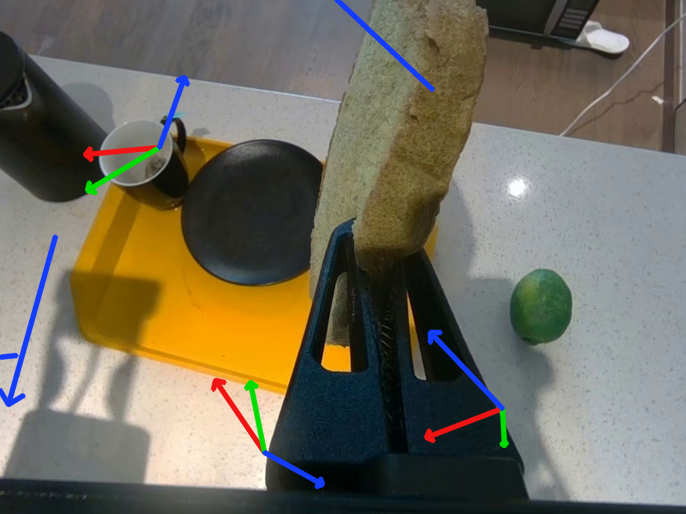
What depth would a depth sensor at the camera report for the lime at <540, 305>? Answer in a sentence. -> The camera sees the lime at <540, 305> at a depth of 504 mm.
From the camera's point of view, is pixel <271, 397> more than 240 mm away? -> yes
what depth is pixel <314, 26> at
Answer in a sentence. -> Relative to the camera, pixel <314, 26> sits at a depth of 1783 mm.
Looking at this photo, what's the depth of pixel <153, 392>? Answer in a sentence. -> Pixel <153, 392> lies at roughly 545 mm from the camera.
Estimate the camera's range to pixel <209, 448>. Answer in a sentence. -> The range from the camera to pixel <209, 448> is 523 mm.
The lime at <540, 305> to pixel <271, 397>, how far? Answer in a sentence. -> The segment joining the lime at <540, 305> and pixel <271, 397> has a length of 320 mm.
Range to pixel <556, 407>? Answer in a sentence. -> Measured from the camera, pixel <556, 407> is 526 mm away.
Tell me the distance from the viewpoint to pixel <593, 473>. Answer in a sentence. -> Looking through the camera, pixel <593, 473> is about 504 mm away.
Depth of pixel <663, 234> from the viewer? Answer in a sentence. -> The distance between the lens and pixel <663, 234> is 589 mm.
